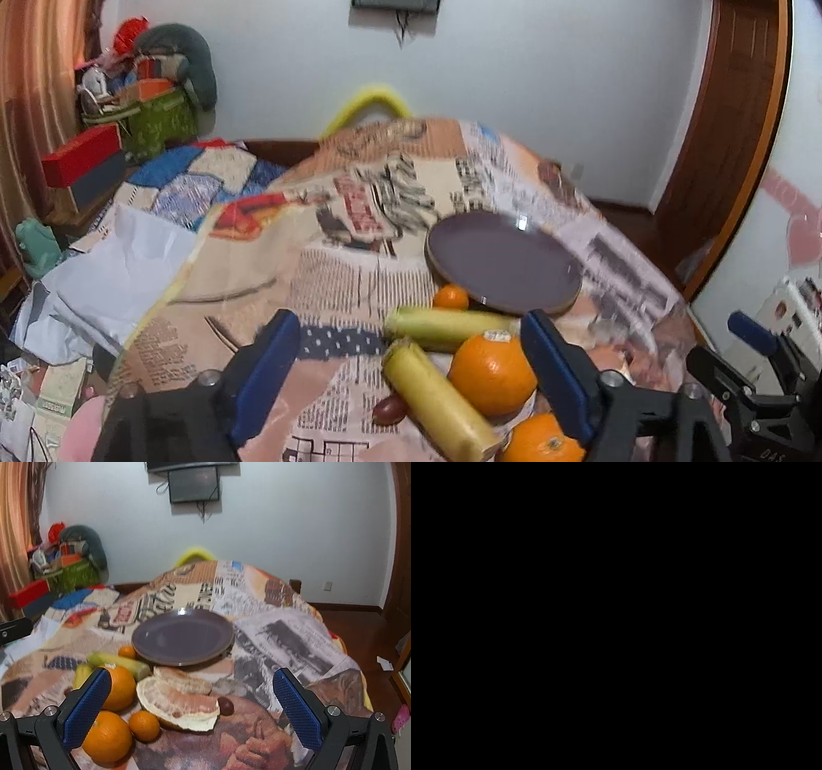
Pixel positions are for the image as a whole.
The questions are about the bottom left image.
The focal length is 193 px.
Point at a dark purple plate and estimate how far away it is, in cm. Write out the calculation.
Location: (182, 640)
Opposite edges: (131, 643), (233, 632)
Apparent size = sqrt((233 - 131)**2 + (643 - 632)**2) = 103 px
Physical size ~ 18.9 cm
Distance from the camera = focal length * physical size / apparent size = 193 * 18.9 / 103 = 35.4 cm
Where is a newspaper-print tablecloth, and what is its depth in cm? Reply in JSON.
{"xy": [290, 628], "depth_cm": 38.5}
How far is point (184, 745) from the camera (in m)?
0.18
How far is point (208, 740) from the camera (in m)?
0.18
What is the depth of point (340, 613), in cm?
151.4
